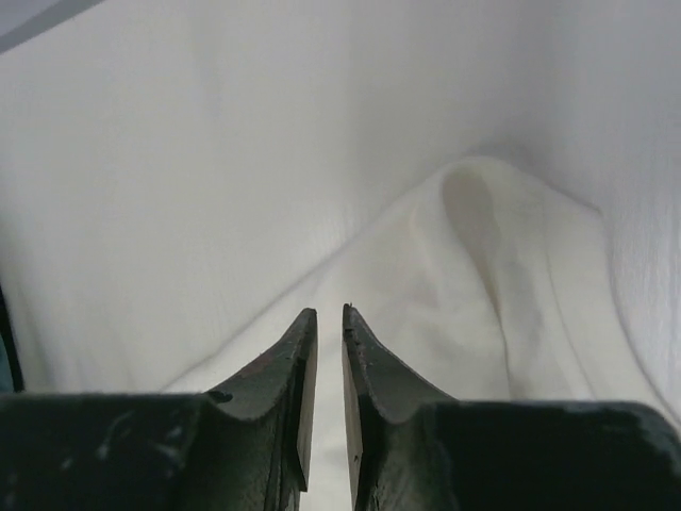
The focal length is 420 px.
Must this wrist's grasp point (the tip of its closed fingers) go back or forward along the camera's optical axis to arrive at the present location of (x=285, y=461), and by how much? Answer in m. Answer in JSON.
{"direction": "back", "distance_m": 0.098}

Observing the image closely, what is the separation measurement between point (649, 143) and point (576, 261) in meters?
0.049

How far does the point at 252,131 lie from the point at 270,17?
0.058m

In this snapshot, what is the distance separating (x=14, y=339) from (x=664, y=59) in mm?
664

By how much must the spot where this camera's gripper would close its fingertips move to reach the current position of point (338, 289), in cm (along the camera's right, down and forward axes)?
(0.3, -0.4, 8.4)

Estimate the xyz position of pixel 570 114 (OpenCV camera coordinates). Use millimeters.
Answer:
(87, -55, 156)

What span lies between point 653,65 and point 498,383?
0.141m

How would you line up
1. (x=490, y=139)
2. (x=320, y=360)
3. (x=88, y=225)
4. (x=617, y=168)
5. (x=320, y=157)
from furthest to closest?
(x=88, y=225) → (x=320, y=360) → (x=320, y=157) → (x=490, y=139) → (x=617, y=168)

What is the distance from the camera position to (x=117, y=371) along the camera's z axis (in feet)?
1.287

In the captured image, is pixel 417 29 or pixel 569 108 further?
pixel 417 29

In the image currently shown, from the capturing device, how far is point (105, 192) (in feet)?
1.072

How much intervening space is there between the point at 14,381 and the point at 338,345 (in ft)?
1.745

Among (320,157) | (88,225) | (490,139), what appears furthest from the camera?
(88,225)

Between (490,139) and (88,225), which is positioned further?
(88,225)

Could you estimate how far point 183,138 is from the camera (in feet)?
0.872

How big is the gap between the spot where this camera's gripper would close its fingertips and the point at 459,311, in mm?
79

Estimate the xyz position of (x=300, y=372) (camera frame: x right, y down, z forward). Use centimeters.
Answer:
(-0.9, 2.5, 9.2)

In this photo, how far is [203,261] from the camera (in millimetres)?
286

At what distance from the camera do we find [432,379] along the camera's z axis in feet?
0.707

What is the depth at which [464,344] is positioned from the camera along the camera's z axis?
20.1 cm

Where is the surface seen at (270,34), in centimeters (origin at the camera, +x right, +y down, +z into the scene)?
(-3.6, -11.6, 21.4)

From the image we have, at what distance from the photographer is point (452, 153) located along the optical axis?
7.16 inches

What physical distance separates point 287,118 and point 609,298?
0.172 meters

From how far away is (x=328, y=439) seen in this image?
266 mm

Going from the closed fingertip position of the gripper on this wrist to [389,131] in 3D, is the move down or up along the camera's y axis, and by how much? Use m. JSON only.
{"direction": "up", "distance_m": 0.080}

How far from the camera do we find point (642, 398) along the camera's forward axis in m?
0.167

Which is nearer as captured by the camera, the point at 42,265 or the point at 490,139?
the point at 490,139
